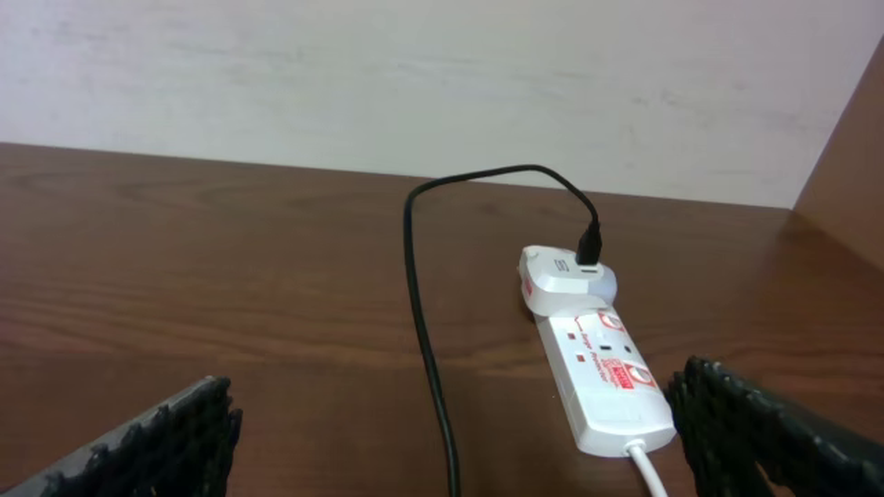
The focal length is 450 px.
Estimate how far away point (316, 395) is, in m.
0.288
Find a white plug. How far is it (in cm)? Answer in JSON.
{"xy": [618, 412], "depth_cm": 26.9}
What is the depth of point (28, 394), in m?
0.267
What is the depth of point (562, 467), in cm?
26.2
